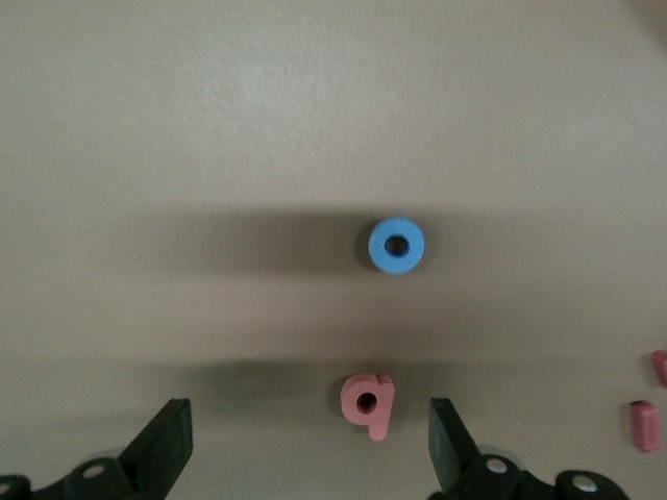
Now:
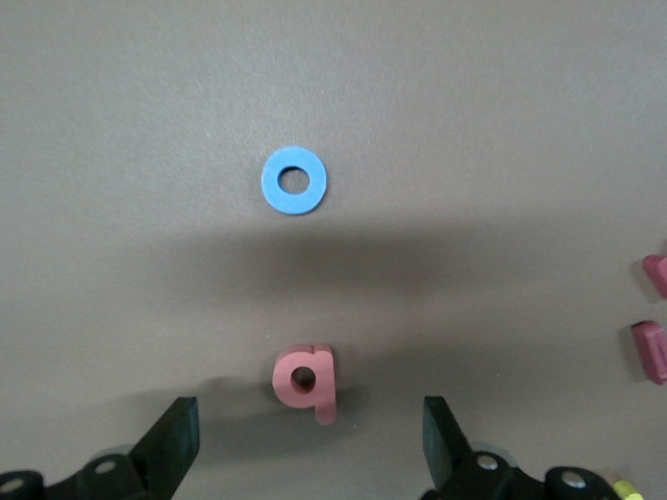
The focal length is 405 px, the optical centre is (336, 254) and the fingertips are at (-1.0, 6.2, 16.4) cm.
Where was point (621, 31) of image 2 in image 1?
out of view
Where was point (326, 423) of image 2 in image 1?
[377, 439]
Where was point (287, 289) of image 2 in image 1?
[368, 329]
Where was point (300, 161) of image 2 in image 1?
[406, 233]
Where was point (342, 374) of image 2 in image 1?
[396, 402]
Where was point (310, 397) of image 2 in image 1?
[369, 417]
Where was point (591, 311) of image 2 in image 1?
[603, 386]
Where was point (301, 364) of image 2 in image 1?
[368, 390]
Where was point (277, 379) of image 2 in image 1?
[345, 399]
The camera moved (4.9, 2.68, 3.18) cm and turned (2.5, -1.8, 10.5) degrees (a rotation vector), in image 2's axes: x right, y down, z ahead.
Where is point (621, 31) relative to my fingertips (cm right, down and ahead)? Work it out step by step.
Same point in image 1: out of view, so can't triangulate
Estimated depth: about 15.6 cm
Right of the camera: about 11.1 cm
Down from the camera: about -8.7 cm
From the fingertips = (right, down, depth) - fingertips = (11.1, -8.7, 15.6) - (-1.0, 6.2, 16.4) = (12.1, -14.9, -0.8) cm
Would closing now pinch that exact spot? no
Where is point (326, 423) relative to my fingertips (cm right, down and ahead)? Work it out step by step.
Same point in image 1: (377, 439)
Lens distortion: small
Without the rotation = (377, 439) rotated by (-2.5, 1.8, -10.5) degrees = (426, 450)
Shift in x = 426 - 326 = 100 px
Pixels from centre = 426 - 336 = 90 px
Depth = (focal length * move right - pixels from centre * move ahead) / shift = (405 * 4.9 - 90 * 3.18) / 100 = (1984.5 - 286.2) / 100 = 1698.3 / 100 = 17.0 cm
Right of the camera = (x - centre x) * depth / focal length = (326 - 336) * 17.0 / 405 = -0.4 cm
Down from the camera = (y - centre y) * depth / focal length = (423 - 254) * 17.0 / 405 = 7.1 cm
From the fingertips = (right, down, depth) - fingertips = (-0.4, 7.1, 17.0) - (-1.0, 6.2, 16.4) = (0.6, 0.9, 0.6) cm
Would closing now pinch that exact spot? yes
